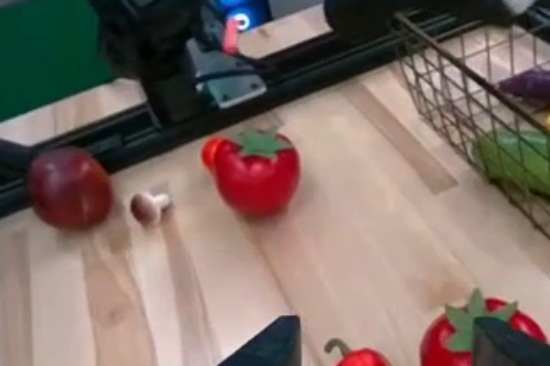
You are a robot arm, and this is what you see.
The tomato @ <255, 161> width? Use a full sentence.
The tomato @ <255, 161> measures 2.6 in across.
What's the z-distance of the tomato @ <255, 161> from the camera? Use a full sentence.
In camera coordinates, the tomato @ <255, 161> has a depth of 16.5 in.
